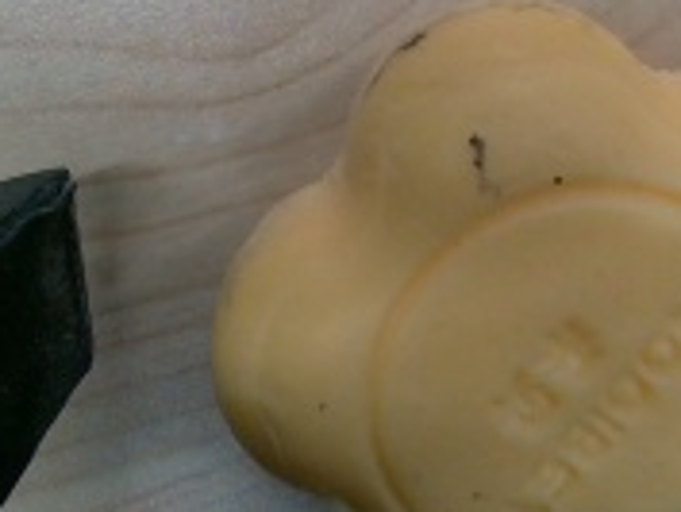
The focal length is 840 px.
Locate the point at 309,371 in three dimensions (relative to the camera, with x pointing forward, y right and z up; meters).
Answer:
(0.072, -0.002, -0.010)

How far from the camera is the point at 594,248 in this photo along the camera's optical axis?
2.60 inches

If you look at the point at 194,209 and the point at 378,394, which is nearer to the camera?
the point at 378,394

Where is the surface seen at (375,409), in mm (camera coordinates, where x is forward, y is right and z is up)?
(71, 3, -13)

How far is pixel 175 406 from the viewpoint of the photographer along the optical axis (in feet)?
0.367

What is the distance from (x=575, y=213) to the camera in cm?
6.5

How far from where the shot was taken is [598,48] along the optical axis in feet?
0.222

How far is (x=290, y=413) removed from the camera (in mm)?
74

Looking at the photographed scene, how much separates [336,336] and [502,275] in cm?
1.5

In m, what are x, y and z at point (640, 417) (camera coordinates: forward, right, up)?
(0.070, 0.025, -0.014)

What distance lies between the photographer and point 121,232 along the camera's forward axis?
10.5cm

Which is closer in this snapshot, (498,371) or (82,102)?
(498,371)

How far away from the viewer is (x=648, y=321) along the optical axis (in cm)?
6.7

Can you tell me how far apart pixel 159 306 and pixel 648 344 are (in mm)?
62

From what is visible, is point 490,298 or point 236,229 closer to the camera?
point 490,298

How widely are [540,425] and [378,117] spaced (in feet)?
0.096

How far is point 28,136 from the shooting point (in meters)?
0.102

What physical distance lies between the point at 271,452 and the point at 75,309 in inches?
1.00

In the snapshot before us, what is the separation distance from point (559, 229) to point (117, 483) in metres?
0.076

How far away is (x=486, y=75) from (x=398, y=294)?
1.9 cm

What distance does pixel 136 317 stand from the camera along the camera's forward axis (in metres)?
0.108
